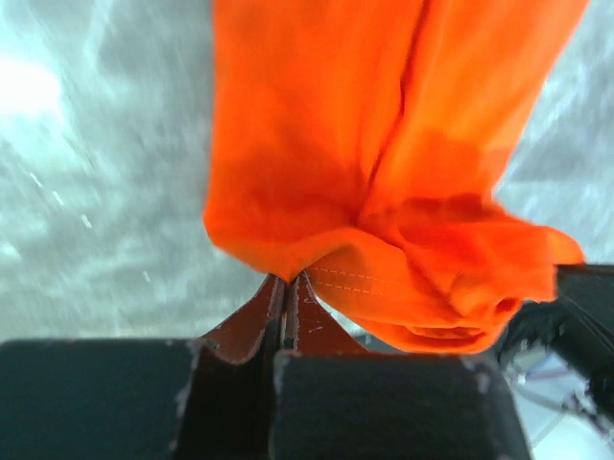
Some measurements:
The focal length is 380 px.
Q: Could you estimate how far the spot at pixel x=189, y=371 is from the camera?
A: 0.035 m
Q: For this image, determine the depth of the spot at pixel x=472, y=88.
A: 0.204 m
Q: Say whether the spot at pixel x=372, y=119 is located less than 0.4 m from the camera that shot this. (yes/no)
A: yes
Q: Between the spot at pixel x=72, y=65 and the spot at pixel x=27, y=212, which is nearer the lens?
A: the spot at pixel x=72, y=65
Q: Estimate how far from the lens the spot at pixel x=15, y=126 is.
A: 0.142 m
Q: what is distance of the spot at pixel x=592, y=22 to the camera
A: 0.218 m
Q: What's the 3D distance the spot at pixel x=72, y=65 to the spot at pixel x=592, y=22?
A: 0.274 m
